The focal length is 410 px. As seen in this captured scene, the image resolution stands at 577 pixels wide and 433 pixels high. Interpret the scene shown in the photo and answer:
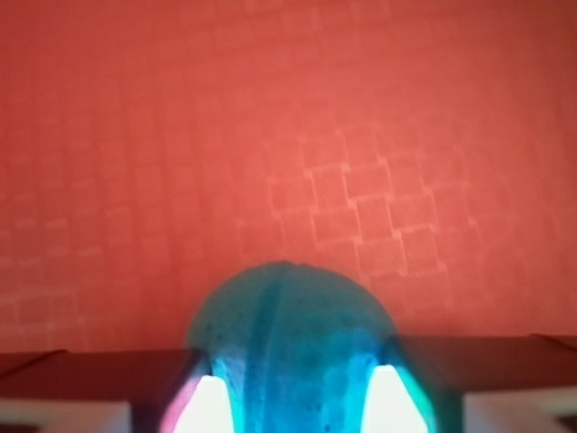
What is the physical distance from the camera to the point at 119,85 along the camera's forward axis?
0.10m

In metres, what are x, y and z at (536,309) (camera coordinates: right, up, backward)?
(0.055, -0.021, -0.089)

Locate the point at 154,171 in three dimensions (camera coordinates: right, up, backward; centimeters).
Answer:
(-3.3, 1.1, -10.1)

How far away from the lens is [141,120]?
0.337 feet

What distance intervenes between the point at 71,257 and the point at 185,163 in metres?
0.04

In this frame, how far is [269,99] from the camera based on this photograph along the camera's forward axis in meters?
0.10

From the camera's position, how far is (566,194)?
0.300 ft

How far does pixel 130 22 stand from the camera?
0.11m

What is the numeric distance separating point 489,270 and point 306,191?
4.5 centimetres

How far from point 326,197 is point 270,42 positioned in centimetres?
4.2

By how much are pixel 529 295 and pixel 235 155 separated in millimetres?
75

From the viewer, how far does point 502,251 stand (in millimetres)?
91

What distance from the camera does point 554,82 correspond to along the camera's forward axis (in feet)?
0.31

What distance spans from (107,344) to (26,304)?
0.02 metres

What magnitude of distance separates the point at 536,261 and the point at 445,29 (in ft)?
0.20

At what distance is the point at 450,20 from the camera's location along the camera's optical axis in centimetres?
9.9

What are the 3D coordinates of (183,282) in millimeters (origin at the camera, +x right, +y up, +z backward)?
(-25, -16, -96)

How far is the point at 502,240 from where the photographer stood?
0.300ft
